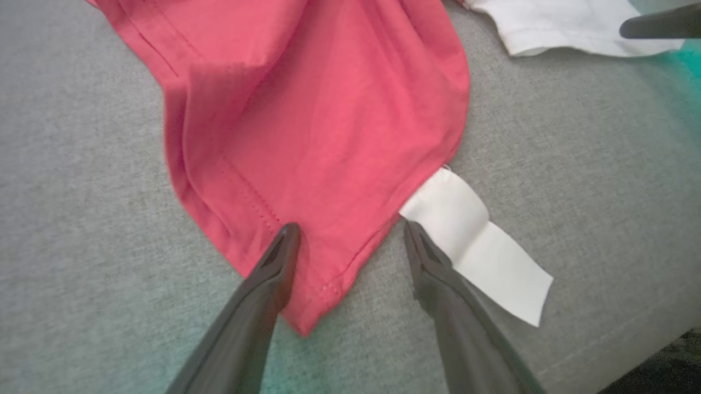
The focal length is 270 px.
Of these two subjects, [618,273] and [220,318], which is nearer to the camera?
[220,318]

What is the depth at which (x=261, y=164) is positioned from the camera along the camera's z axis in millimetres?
108

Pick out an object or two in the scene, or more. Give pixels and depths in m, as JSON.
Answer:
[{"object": "white label", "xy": [476, 241], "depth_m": 0.101}]

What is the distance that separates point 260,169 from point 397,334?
0.262 ft

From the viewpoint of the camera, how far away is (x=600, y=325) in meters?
0.095

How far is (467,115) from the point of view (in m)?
0.123

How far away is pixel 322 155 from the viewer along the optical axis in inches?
4.29

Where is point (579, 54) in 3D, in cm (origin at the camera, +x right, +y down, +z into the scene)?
(13.0, -8.8, 14.5)

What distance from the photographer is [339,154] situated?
10.9 centimetres

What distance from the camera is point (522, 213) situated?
10.9 centimetres

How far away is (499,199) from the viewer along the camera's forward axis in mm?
110

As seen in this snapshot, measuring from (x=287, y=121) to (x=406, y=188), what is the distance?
5.8cm

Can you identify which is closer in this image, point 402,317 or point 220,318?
point 220,318

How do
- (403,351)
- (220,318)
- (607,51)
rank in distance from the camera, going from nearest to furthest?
(220,318), (403,351), (607,51)

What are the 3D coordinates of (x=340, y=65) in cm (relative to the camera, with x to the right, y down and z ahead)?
(-0.4, -6.7, 12.4)

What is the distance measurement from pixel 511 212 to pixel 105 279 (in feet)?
0.504

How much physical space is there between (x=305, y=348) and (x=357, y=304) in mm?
22

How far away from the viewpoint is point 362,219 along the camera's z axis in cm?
10.0
